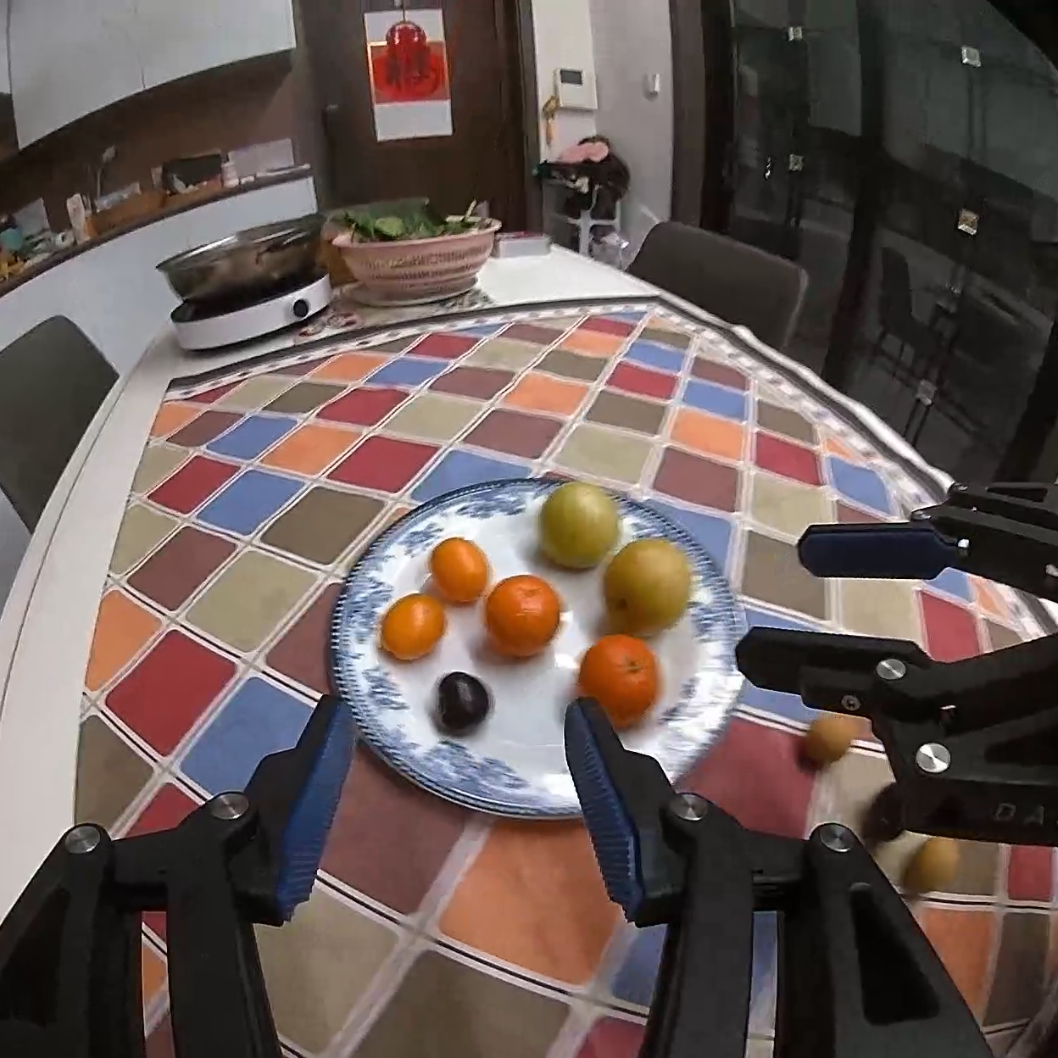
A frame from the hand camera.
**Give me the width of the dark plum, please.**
~0.024m

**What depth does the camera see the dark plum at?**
~0.223m

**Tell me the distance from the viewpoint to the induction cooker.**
~0.597m

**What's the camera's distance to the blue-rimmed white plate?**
~0.235m

